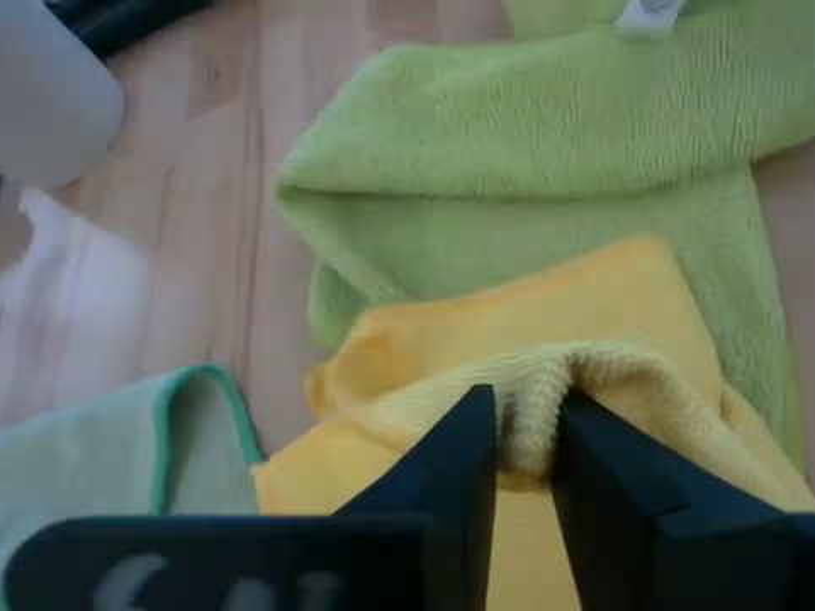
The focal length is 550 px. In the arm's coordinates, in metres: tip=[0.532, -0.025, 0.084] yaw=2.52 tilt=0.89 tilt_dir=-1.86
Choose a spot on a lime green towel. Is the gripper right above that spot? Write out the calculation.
Lime green towel: at (562, 153)
Spot straight below the gripper: (516, 407)
Error right in the image: about 0.006 m
Error up in the image: about 0.115 m
Image right, in the arm's axes = (cos(yaw), sin(yaw)) = (cos(2.52), sin(2.52)) = (-0.813, 0.582)
Image up, in the arm's axes = (-sin(yaw), cos(yaw)) = (-0.582, -0.813)
Move = error right * image right + error up * image up = 0.006 * (-0.813, 0.582) + 0.115 * (-0.582, -0.813) = (-0.072, -0.090) m
Goal = tip + move = (0.532, -0.025) + (-0.072, -0.090) = (0.460, -0.115) m
Distance to move = sqrt((-0.072)^2 + (-0.090)^2) = 0.115 m
Lined up (within 0.02 m)? 0.115 >= 0.02, so no
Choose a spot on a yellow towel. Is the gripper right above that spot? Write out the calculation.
Yellow towel: at (537, 399)
Spot straight below the gripper: (516, 407)
Error right in the image: about 0.009 m
Error up in the image: about -0.004 m
Image right, in the arm's axes = (cos(yaw), sin(yaw)) = (cos(2.52), sin(2.52)) = (-0.813, 0.582)
Image up, in the arm's axes = (-sin(yaw), cos(yaw)) = (-0.582, -0.813)
Move = error right * image right + error up * image up = 0.009 * (-0.813, 0.582) + (-0.004) * (-0.582, -0.813) = (-0.005, 0.008) m
Goal = tip + move = (0.532, -0.025) + (-0.005, 0.008) = (0.527, -0.017) m
Distance to move = sqrt((-0.005)^2 + 0.008^2) = 0.009 m
Lined up (within 0.02 m)? 0.009 < 0.02, so yes
